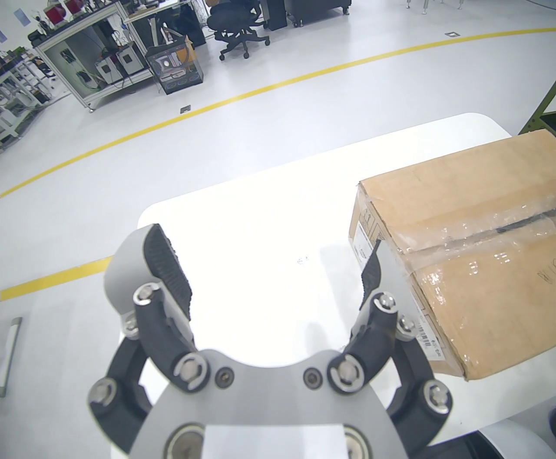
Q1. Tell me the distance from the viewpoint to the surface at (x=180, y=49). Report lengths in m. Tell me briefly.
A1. The depth of the surface at (x=180, y=49) is 2.069 m.

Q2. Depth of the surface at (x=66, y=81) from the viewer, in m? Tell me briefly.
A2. In this image, the depth of the surface at (x=66, y=81) is roughly 2.286 m.

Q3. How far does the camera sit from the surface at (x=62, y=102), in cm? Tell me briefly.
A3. In this image, the depth of the surface at (x=62, y=102) is roughly 316.7 cm.

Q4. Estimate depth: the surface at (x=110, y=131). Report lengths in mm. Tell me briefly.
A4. The surface at (x=110, y=131) appears at a camera distance of 2173 mm.

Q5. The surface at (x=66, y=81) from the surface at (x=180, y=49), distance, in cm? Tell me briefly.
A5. Between the surface at (x=66, y=81) and the surface at (x=180, y=49), the distance is 157.8 cm.

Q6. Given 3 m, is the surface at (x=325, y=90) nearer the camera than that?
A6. Yes

